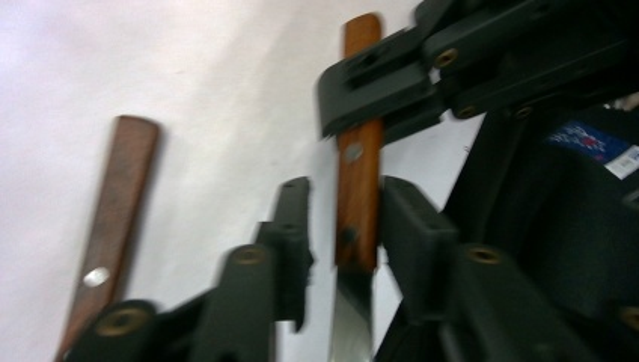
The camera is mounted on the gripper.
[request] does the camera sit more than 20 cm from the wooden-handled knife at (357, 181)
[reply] no
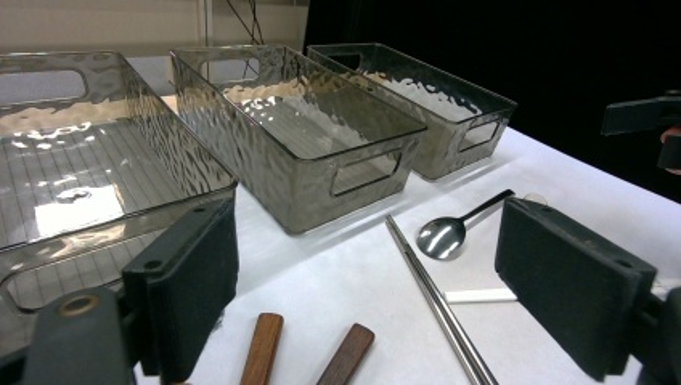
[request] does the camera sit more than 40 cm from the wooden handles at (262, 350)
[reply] no
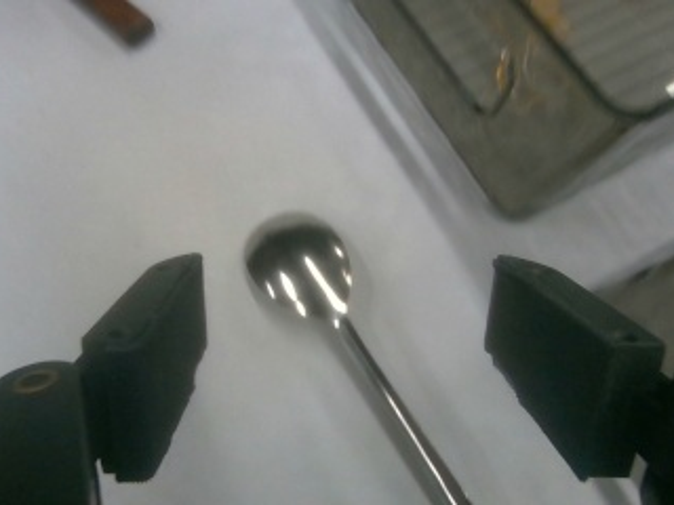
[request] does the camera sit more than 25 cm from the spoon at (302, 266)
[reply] no
